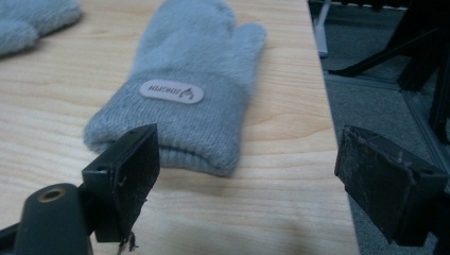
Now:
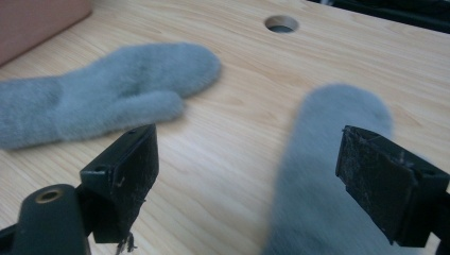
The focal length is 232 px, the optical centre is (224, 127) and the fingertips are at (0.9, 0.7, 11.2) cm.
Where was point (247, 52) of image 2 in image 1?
[111, 2]
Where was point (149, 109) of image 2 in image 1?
out of view
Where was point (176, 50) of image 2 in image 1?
out of view
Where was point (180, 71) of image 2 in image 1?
[30, 6]
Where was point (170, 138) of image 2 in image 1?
[27, 65]
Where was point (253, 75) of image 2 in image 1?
[116, 14]
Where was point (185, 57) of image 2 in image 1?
out of view
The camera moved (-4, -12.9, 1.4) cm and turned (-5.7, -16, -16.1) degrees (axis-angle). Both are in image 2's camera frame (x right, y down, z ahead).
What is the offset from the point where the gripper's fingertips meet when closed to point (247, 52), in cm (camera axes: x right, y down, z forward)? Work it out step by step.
In image 1: (111, 2)
Lens distortion: small
Corrected for the turn = (111, 2) rotated by (5.7, 16, 16.1) degrees = (218, -37)
Parallax in y = -37 - 52 = -89 px
Pixels from centre = -37 - 127 = -164 px
Depth = (focal length * move down - pixels from centre * move ahead) / parallax = (232 * (-12.9) - (-164) * 1.4) / (-89) = (-2992.8 - (-229.6)) / (-89) = -2763.2 / (-89) = 31.0 cm
Right of the camera = (x - centre x) * depth / focal length = (247 - 224) * 31.0 / 232 = 3.1 cm
Down from the camera = (y - centre y) * depth / focal length = (52 - 127) * 31.0 / 232 = -10.0 cm
Offset = (right, down, depth) - fingertips = (3.1, -10.0, 31.0) - (0.9, 0.7, 11.2) = (2.2, -10.7, 19.8) cm
Would the fingertips close on that exact spot? no
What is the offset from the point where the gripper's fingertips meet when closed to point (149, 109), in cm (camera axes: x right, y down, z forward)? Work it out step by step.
In image 1: out of view, so can't triangulate
Depth by eye ~ 22.2 cm
Right of the camera = (x - centre x) * depth / focal length = (149 - 224) * 22.2 / 232 = -7.2 cm
Down from the camera = (y - centre y) * depth / focal length = (109 - 127) * 22.2 / 232 = -1.7 cm
Offset = (right, down, depth) - fingertips = (-7.2, -1.7, 22.2) - (0.9, 0.7, 11.2) = (-8.1, -2.4, 11.0) cm
Would the fingertips close on that exact spot? no
